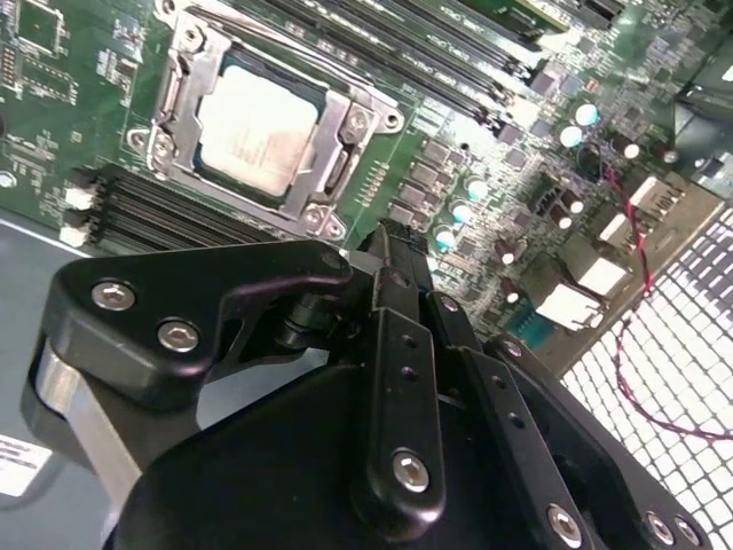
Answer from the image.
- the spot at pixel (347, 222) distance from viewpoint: 211 millimeters
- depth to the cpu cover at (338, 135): 185 millimeters
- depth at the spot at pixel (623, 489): 83 millimeters
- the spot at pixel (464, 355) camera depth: 100 millimeters
